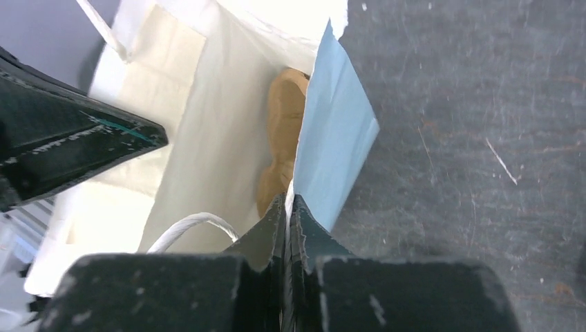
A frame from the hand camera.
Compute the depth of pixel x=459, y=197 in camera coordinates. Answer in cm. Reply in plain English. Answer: The distance from the camera to pixel x=459, y=197 is 40.5 cm.
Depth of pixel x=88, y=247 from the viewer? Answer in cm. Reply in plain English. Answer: The camera is separated from pixel x=88, y=247 by 18.6 cm.
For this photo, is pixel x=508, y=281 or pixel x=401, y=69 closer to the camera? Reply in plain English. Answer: In the depth comparison of pixel x=508, y=281 and pixel x=401, y=69, the closer one is pixel x=508, y=281.
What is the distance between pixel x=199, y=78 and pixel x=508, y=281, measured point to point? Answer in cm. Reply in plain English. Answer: Straight-line distance, pixel x=199, y=78 to pixel x=508, y=281: 43.3 cm.
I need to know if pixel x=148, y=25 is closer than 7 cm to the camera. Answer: No
